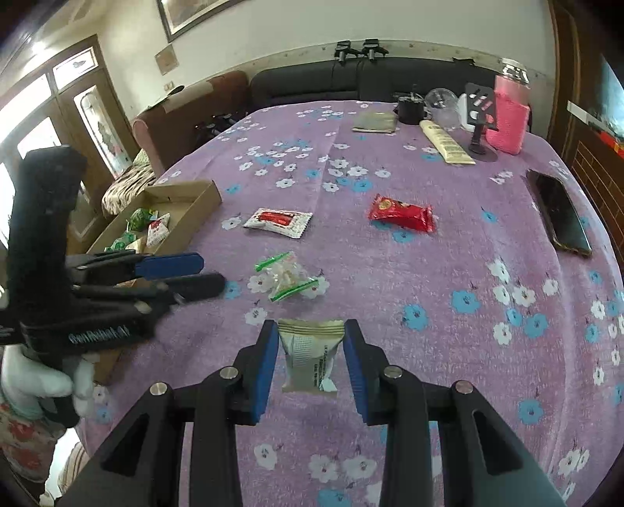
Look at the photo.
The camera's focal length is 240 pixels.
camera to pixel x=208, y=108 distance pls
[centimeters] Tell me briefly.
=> Pixel x=208, y=108 sits 125.9 centimeters from the camera.
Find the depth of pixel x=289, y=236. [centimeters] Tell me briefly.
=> Pixel x=289, y=236 is at a depth of 25.5 centimeters.
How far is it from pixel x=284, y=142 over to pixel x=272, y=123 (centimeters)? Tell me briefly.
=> Taking depth into account, pixel x=284, y=142 and pixel x=272, y=123 are 17.9 centimeters apart.
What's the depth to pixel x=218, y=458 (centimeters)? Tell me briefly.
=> Pixel x=218, y=458 sits 4.1 centimeters from the camera.
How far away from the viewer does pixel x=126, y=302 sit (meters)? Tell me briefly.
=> Pixel x=126, y=302 lies at roughly 0.098 meters from the camera.
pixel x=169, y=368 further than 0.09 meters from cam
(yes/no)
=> yes
